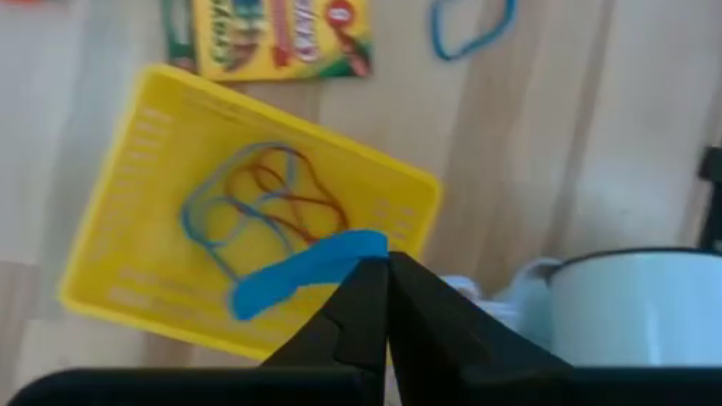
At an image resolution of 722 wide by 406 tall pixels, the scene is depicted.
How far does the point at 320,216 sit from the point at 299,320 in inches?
2.43

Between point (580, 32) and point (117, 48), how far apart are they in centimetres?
29.2

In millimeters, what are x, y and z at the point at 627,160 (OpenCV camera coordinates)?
(196, -31, 347)

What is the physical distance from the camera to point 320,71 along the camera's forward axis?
0.261m

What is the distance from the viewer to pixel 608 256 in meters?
0.245

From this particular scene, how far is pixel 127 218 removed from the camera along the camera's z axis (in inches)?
9.07

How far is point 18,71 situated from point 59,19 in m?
0.033

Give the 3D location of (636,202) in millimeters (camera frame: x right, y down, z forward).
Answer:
(206, -1, 355)

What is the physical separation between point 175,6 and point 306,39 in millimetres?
70

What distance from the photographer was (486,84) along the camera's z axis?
30.4 cm

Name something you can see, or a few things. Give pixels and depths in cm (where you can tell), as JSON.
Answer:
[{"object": "blue rubber band", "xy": [300, 274]}, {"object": "yellow basket", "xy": [143, 164], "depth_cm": 22.8}]

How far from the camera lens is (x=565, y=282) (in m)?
0.264

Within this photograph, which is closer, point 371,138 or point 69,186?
point 69,186

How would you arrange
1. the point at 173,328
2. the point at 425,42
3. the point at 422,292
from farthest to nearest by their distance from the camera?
the point at 425,42
the point at 173,328
the point at 422,292

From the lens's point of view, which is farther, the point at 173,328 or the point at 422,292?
the point at 173,328

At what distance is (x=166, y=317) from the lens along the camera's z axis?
220mm

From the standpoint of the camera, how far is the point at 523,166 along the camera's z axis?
321 mm

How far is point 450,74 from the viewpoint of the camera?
29.5cm
